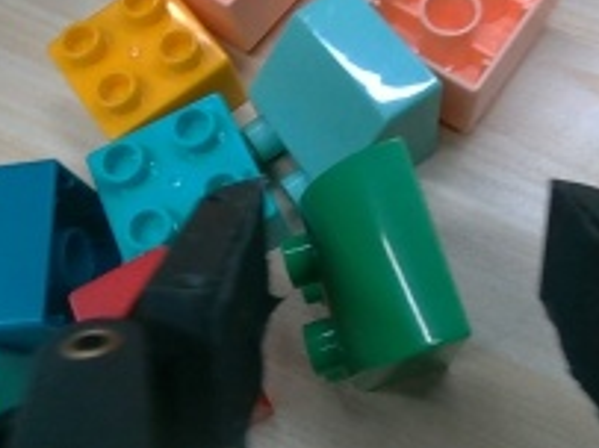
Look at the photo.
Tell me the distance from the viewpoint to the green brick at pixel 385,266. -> Roughly 84 mm from the viewpoint.
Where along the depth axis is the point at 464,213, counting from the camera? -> Its depth is about 142 mm.
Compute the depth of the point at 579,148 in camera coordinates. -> 142 mm from the camera.
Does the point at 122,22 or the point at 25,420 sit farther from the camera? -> Probably the point at 122,22.
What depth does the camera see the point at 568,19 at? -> That's 153 mm.
